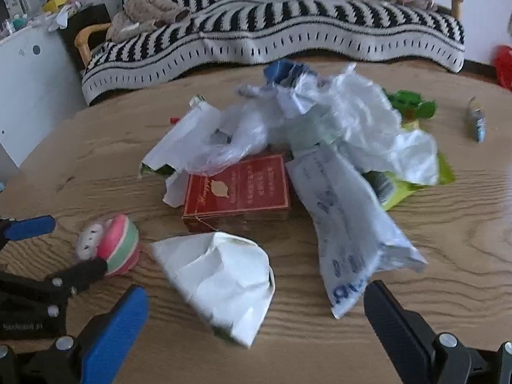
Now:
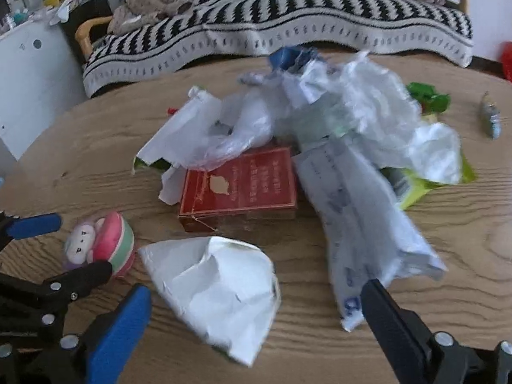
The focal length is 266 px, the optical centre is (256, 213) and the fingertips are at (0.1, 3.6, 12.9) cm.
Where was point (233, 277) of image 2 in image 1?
[234, 267]
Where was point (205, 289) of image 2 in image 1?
[210, 277]
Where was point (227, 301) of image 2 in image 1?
[230, 286]
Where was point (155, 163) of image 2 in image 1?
[160, 169]
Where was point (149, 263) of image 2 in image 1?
[160, 255]
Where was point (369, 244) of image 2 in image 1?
[354, 240]
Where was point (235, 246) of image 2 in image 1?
[236, 241]
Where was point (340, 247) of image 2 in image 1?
[328, 242]
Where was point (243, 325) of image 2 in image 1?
[244, 308]
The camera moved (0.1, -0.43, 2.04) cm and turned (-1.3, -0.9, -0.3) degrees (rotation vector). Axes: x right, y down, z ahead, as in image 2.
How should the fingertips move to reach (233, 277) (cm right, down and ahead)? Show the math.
Same point in image 1: (234, 267)
Lens distortion: too large to triangulate
Depth ≈ 12.1 cm
Right of the camera = (x − centre x) × depth ÷ focal length = (233 − 256) × 12.1 ÷ 266 = -1.0 cm
Down from the camera = (y − centre y) × depth ÷ focal length = (277 − 213) × 12.1 ÷ 266 = 2.9 cm
Offset = (right, down, depth) − fingertips = (-1.0, 2.9, 12.1) − (0.1, 3.6, 12.9) = (-1.1, -0.7, -0.8) cm
Between the fingers? yes
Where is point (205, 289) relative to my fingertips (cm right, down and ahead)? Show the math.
Same point in image 1: (210, 277)
Lens distortion: small
Corrected for the turn = (210, 277) rotated by (1.3, 0.9, 0.3) degrees = (214, 270)
Parallax in y = 270 − 289 = -19 px
Pixels from centre = 270 − 213 = 57 px
Depth = (focal length × move down − pixels from centre × move ahead) ÷ parallax = (266 × (-0.43) − 57 × 2.04) ÷ (-19) = (-114.38 − 116.28) ÷ (-19) = -230.66 ÷ (-19) = 12.1 cm
Right of the camera ≈ -2.4 cm
Down from the camera ≈ 3.6 cm
Offset = (right, down, depth) − fingertips = (-2.4, 3.6, 12.1) − (0.1, 3.6, 12.9) = (-2.5, 0.0, -0.8) cm
Between the fingers? maybe
